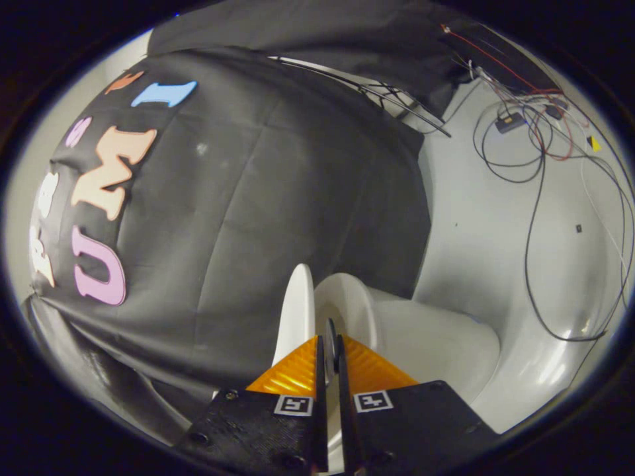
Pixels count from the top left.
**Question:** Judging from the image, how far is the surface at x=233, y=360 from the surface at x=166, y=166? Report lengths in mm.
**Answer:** 699

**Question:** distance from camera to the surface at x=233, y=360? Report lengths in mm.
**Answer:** 519

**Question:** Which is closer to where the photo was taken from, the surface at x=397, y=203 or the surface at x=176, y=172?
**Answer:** surface at x=176, y=172

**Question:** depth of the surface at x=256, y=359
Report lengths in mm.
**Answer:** 535

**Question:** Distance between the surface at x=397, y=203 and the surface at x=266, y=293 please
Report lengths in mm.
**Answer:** 480

